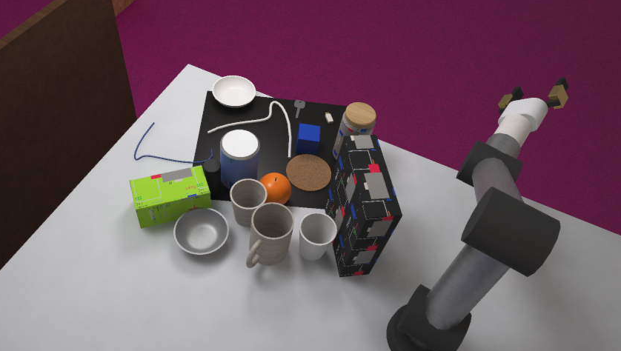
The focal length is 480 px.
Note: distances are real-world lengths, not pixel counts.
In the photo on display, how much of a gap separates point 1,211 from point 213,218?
513mm

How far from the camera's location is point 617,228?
6.783ft

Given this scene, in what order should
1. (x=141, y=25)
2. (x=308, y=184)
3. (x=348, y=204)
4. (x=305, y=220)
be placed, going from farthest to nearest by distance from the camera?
(x=141, y=25)
(x=308, y=184)
(x=305, y=220)
(x=348, y=204)

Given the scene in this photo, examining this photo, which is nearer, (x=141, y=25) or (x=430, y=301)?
(x=430, y=301)

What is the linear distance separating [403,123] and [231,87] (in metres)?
1.304

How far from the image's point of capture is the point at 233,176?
910 mm

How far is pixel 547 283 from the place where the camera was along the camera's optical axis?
932mm

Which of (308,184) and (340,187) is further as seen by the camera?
(308,184)

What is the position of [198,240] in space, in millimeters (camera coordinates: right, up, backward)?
(-206, -119, -873)

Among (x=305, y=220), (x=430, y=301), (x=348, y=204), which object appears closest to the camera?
(x=430, y=301)

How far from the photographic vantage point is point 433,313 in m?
0.704

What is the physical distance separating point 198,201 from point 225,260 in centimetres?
11.9

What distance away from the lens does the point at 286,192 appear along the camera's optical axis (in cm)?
90.9

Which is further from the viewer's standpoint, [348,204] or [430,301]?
[348,204]

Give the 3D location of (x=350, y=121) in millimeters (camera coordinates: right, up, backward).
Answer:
(79, 107, -931)

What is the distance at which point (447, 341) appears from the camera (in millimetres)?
712

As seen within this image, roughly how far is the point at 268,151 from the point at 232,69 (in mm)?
1394

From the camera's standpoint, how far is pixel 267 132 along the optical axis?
1.057m

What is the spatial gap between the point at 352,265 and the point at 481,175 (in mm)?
267

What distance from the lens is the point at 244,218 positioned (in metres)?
0.872

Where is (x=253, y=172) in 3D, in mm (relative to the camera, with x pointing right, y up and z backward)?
(-111, 6, -919)

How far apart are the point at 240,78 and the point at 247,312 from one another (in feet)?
1.813

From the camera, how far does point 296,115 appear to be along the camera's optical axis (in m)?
1.096
